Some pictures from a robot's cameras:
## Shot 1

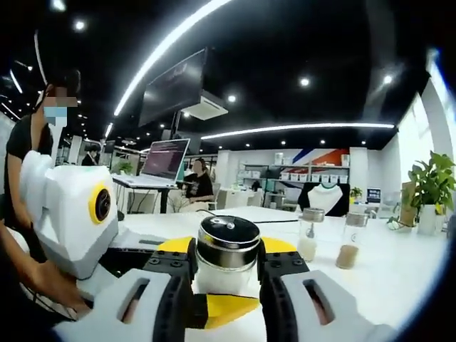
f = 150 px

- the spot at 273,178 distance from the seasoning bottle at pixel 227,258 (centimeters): 388.8
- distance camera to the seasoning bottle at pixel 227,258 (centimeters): 8.7
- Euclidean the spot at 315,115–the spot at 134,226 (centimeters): 427.3
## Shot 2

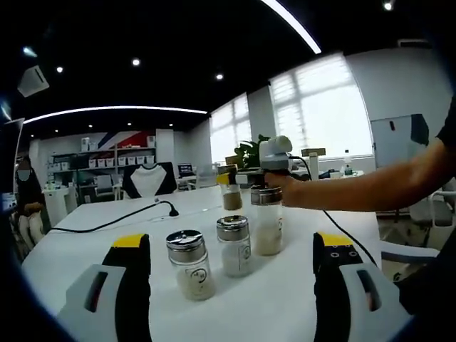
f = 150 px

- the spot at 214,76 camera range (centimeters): 292.9
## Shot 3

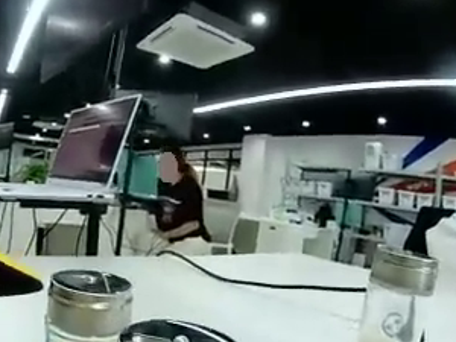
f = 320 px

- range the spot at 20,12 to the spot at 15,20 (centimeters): 19.9
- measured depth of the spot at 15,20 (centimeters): 303.6
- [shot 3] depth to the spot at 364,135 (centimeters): 531.5
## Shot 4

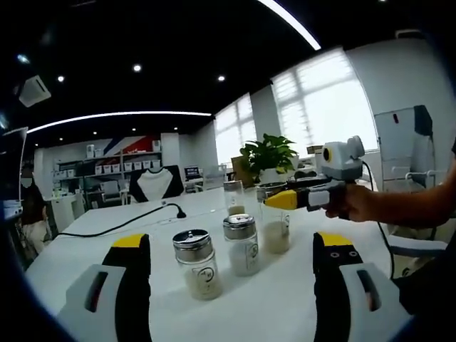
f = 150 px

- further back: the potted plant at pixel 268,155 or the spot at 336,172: potted plant at pixel 268,155
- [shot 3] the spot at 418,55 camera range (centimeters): 317.4
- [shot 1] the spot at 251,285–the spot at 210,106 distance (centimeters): 330.1
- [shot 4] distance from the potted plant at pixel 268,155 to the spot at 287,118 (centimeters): 195.2
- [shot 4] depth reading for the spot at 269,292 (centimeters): 13.5
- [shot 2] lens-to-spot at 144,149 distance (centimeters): 433.9
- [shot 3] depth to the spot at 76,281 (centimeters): 13.8
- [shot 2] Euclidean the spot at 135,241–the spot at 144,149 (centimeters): 518.9
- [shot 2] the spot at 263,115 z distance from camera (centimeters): 286.0
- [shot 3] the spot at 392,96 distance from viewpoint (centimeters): 448.2
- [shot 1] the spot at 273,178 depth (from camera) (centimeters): 377.4
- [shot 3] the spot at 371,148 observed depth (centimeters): 498.1
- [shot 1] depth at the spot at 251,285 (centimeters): 18.8
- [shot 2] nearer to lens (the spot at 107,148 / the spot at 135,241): spot at 135,241
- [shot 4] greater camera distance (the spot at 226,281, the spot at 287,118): spot at 287,118
